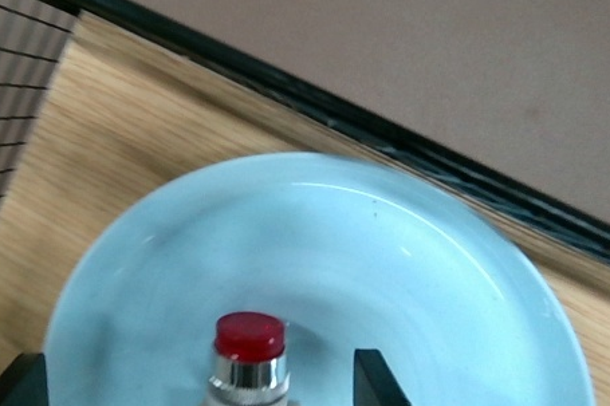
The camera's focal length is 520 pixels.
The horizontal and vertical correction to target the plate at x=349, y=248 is 2.0 inches right and 1.2 inches up.
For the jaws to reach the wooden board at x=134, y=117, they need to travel 1.1 inches left, 3.1 inches up and 1.5 inches forward.
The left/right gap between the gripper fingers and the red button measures 0.6 inches right.
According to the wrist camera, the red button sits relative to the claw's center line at 0.2 inches up.
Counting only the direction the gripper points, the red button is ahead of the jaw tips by 0.3 inches.
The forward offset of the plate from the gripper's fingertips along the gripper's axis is 0.9 inches.
